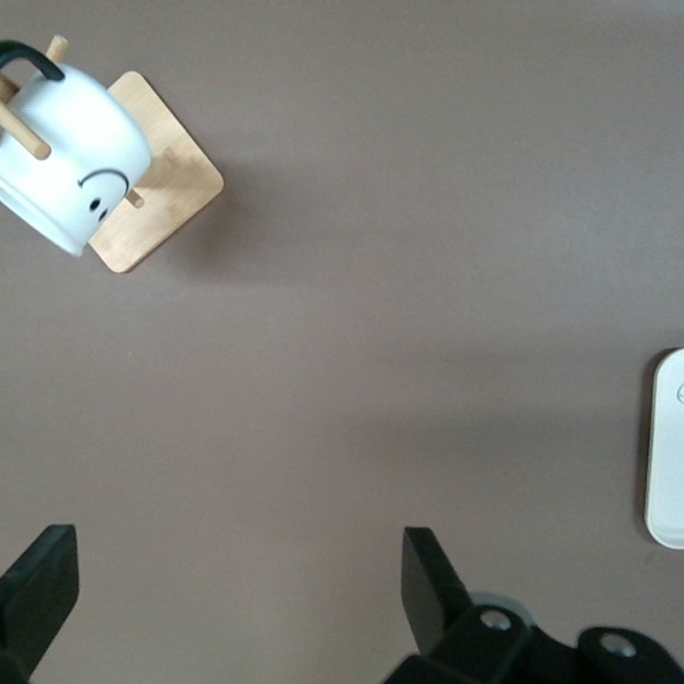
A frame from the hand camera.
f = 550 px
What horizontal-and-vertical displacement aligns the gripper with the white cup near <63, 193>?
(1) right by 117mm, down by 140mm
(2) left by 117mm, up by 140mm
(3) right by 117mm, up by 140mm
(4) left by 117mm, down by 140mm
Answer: (2)
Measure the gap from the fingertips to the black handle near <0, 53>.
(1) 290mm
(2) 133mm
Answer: (1)
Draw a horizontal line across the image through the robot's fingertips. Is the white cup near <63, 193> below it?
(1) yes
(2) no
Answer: (2)
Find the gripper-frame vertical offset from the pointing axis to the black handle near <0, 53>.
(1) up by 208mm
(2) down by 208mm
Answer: (1)
